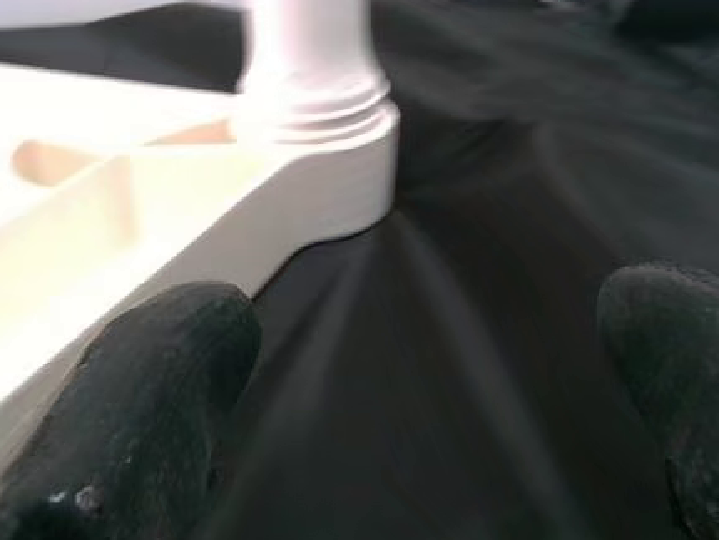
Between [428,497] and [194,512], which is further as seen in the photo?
[428,497]

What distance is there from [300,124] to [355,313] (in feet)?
0.201

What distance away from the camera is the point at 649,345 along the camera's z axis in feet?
0.285

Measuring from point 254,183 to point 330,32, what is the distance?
0.053 meters

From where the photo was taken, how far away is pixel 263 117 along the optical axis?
21.3 centimetres

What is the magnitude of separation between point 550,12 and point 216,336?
0.396 m

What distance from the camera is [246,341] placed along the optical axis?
97 mm

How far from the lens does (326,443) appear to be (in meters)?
0.159

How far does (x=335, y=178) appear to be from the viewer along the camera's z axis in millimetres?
217

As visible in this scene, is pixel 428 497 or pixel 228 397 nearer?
pixel 228 397

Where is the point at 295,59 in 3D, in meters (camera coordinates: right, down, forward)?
(-0.020, -0.065, 0.207)

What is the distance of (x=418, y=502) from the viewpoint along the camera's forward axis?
148 millimetres

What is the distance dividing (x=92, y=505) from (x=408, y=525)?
0.095 meters

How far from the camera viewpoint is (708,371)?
0.073 meters

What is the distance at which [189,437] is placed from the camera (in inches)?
2.94

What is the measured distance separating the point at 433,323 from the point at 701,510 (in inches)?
4.83

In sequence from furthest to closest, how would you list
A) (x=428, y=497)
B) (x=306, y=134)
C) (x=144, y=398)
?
(x=306, y=134) → (x=428, y=497) → (x=144, y=398)

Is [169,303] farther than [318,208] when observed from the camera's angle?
No

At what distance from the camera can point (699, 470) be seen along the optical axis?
74 millimetres

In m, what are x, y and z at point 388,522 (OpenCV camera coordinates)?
(0.006, 0.052, 0.143)

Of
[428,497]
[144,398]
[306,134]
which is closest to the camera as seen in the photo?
[144,398]

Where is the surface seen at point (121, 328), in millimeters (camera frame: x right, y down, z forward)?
(-28, 7, 80)

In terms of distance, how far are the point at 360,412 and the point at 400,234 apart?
0.083 metres
